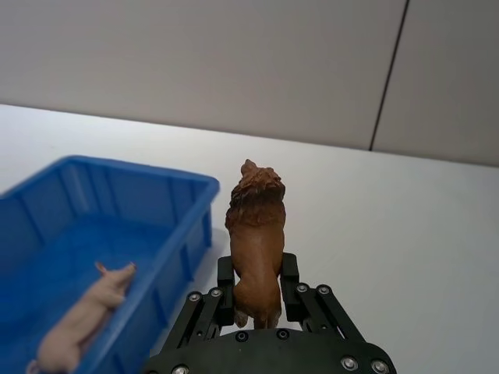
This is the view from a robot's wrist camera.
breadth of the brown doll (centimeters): 2.9
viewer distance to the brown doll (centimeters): 16.6
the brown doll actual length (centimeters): 7.9
